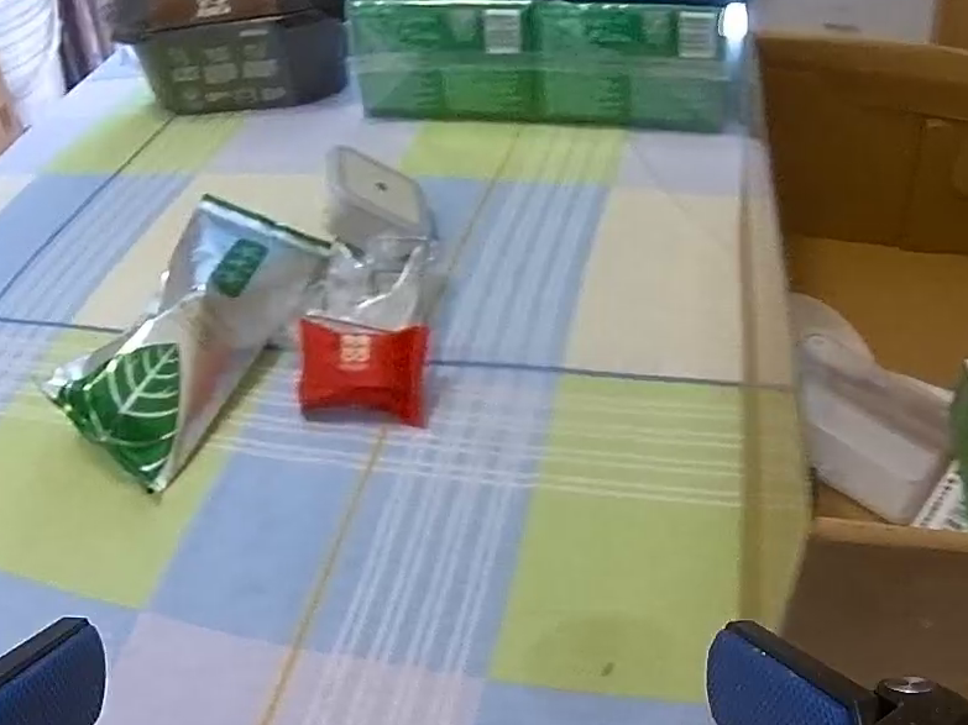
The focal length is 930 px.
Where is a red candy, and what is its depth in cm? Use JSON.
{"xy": [350, 368], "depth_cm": 42.5}
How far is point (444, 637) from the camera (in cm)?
34.3
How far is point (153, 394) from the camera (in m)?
0.424
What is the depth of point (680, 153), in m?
0.578
